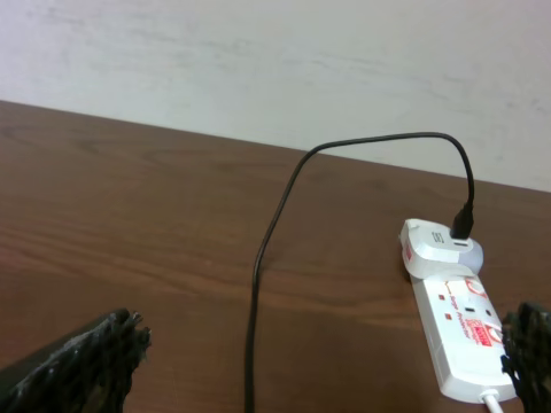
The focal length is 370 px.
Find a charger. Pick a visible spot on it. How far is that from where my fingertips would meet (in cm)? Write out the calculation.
Where the fingertips would meet: at (314, 341), depth ≈ 9.5 cm
Charger: at (442, 258), depth ≈ 33.2 cm
Forward = object depth − fingertip depth = 33.2 − 9.5 = 23.7 cm
Right of the fingertips ≈ 11.4 cm
Down from the fingertips ≈ 1.3 cm
Total distance = √(forward² + right² + down²) = √(23.7² + 11.4² + 1.3²) = 26.3 cm
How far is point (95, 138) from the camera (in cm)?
55.4
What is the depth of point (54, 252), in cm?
33.9
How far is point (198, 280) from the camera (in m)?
0.33
